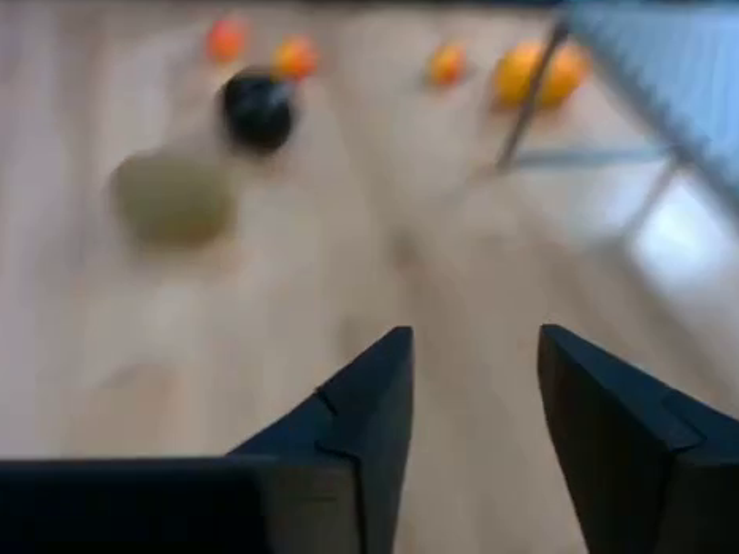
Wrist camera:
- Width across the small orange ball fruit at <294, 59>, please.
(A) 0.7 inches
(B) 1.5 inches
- B
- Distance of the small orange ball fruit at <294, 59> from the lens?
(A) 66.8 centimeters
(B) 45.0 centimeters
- B
